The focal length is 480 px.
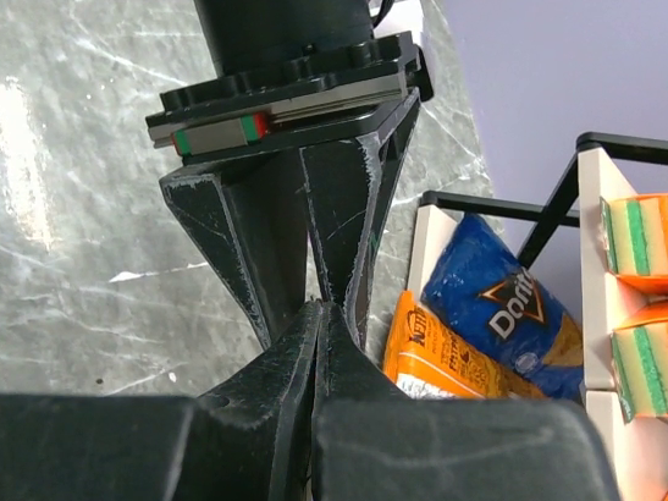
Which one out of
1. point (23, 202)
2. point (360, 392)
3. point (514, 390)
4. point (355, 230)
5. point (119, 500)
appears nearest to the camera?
point (119, 500)

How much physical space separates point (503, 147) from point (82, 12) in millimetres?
603

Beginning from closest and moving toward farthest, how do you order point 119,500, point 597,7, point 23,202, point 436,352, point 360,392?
point 119,500, point 360,392, point 23,202, point 436,352, point 597,7

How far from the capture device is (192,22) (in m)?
0.464

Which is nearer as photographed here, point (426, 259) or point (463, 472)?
point (463, 472)

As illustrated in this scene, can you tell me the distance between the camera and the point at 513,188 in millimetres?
762

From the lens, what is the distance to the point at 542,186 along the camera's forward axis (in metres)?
0.728

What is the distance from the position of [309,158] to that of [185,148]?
0.132ft

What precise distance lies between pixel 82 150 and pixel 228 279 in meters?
0.281

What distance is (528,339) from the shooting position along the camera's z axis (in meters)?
0.586

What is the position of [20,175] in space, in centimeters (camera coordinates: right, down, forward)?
(-22.4, -5.4, 34.1)

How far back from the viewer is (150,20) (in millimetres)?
434

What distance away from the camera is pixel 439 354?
0.502m

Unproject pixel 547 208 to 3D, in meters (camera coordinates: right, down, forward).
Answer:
(0.256, -0.051, 0.572)

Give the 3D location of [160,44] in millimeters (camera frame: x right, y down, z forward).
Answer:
(-158, -187, 436)

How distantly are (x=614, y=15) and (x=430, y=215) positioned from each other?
35.9 centimetres

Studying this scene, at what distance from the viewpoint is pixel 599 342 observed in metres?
0.383

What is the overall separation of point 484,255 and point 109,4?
0.475m

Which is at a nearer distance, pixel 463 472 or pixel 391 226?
pixel 463 472

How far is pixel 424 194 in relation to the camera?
0.629m

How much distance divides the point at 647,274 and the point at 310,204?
0.379 meters

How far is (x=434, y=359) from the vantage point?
0.493m

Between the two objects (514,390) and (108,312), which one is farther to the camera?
(514,390)
